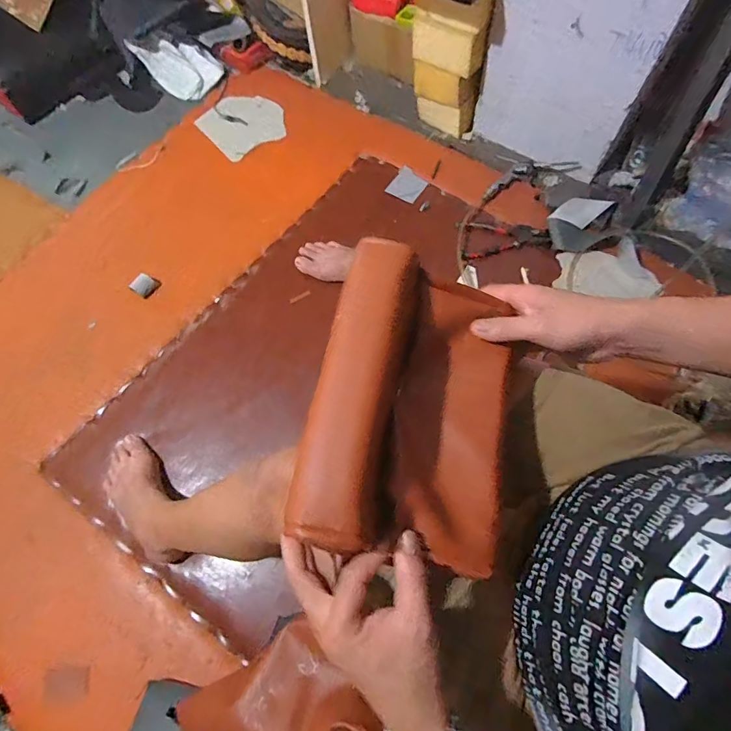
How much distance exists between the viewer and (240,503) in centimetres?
49.9

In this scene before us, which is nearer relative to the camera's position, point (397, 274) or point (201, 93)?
point (397, 274)

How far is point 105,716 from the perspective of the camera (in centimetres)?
66.2

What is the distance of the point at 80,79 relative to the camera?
1.182 metres

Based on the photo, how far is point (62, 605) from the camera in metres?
0.722

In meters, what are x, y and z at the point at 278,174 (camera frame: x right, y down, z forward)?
(-0.222, -0.484, 1.097)

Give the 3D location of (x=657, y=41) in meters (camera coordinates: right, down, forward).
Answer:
(0.487, -0.539, 0.721)

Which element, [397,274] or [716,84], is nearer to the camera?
[397,274]

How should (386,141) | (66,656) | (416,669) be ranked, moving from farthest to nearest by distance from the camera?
(386,141) → (66,656) → (416,669)

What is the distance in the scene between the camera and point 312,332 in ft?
2.917

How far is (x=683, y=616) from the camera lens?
280 millimetres

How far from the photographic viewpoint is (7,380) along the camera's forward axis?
88.8cm

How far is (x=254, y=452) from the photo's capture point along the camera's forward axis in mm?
797

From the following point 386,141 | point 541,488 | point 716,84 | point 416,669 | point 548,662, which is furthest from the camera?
point 386,141

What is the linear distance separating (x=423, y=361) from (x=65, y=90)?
138.1cm

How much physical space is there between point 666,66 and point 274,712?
119.2cm

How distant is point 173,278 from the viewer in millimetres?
985

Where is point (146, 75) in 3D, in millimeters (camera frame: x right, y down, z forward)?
(-604, -800, 1191)

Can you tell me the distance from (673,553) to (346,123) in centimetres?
113.3

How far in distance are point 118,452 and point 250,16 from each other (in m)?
1.162

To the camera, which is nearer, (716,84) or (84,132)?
(716,84)

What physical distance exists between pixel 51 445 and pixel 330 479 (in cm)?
77.3

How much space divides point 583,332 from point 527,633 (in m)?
0.268
